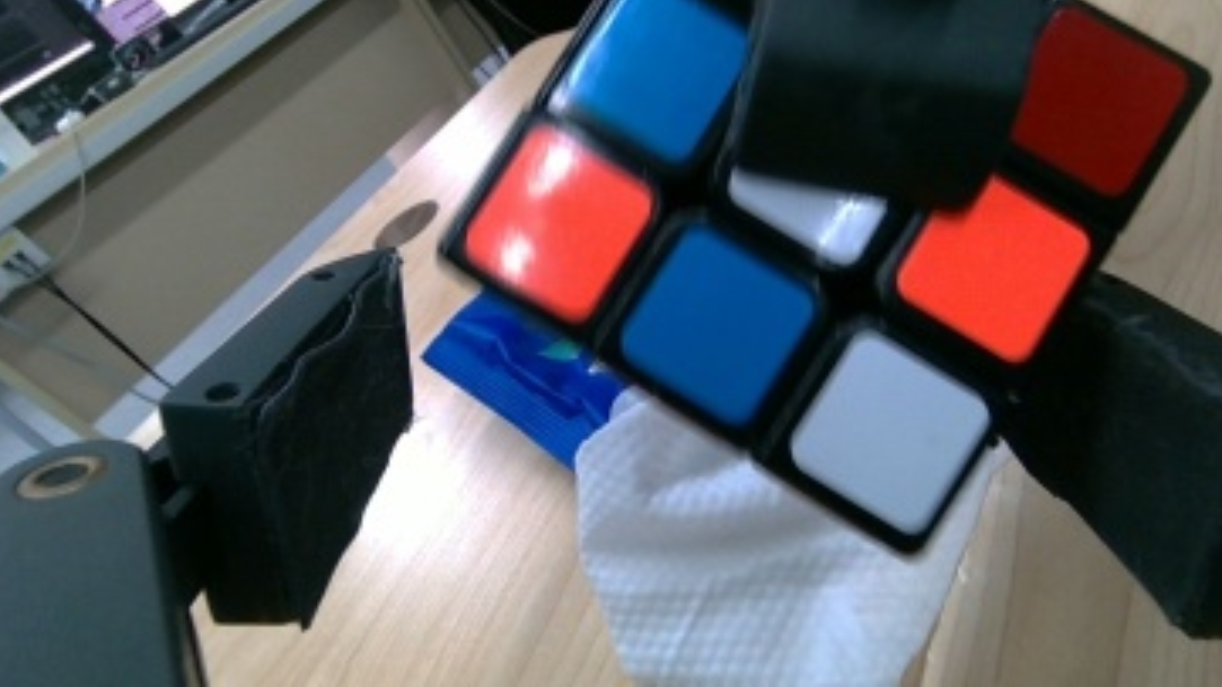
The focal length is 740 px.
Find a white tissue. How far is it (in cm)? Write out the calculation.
Pixel: (756, 593)
Opposite edges: (580, 530), (948, 586)
Size in pixels = sqrt((948 - 580)**2 + (586 - 530)**2) = 372 px
Real size ~ 8.5 cm
Distance from the camera = focal length * real size / size in pixels = 740 * 8.5 / 372 = 16.9 cm
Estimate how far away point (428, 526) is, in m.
0.255
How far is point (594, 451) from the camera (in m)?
0.176
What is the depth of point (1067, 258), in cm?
8.0
